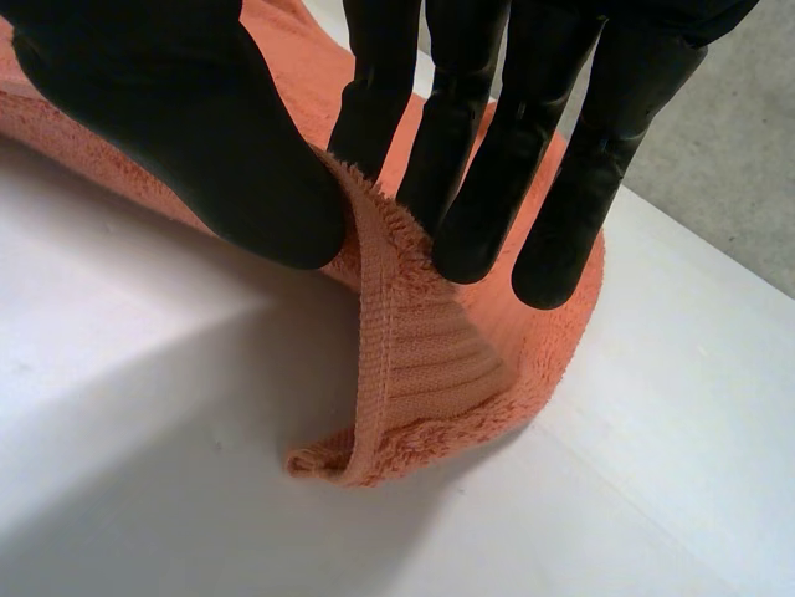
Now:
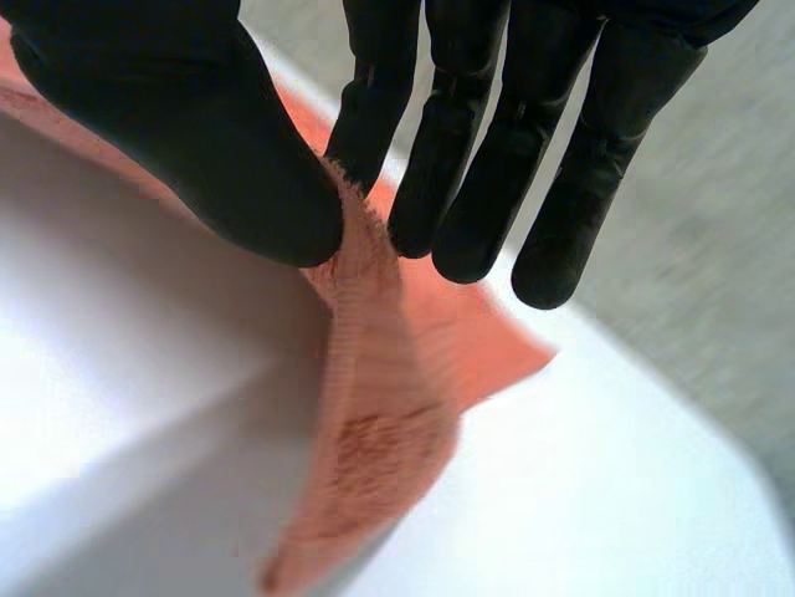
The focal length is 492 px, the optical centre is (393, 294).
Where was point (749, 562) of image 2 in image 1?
out of view
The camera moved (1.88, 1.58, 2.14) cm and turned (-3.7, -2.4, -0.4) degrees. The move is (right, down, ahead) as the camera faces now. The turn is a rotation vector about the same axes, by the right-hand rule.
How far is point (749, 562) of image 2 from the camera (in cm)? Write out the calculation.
Same point in image 1: out of view, so can't triangulate
Depth by eye: about 40.1 cm
